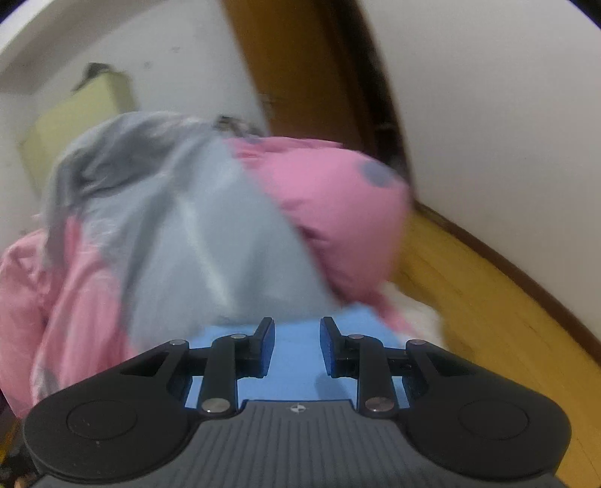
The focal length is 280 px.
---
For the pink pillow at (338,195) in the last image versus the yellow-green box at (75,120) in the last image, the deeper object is the yellow-green box.
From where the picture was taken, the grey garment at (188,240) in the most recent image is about 27 centimetres away.
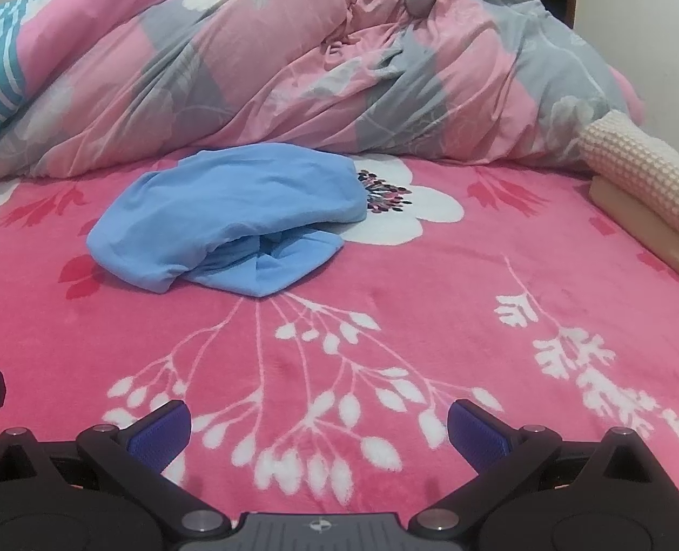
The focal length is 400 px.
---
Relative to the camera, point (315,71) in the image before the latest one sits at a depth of 158 centimetres.
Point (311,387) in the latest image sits 22 centimetres from the camera.
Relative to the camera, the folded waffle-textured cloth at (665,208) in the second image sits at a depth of 40 centimetres.
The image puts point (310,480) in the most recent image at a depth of 17 centimetres.
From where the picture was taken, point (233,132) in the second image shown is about 54 centimetres away.
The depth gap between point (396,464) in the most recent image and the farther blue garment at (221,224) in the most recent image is 11 centimetres.
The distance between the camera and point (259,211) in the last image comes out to 32 centimetres.
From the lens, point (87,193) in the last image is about 45 centimetres away.
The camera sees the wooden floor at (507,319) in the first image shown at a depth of 77 centimetres.
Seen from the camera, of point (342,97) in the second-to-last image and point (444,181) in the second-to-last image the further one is point (342,97) in the second-to-last image.
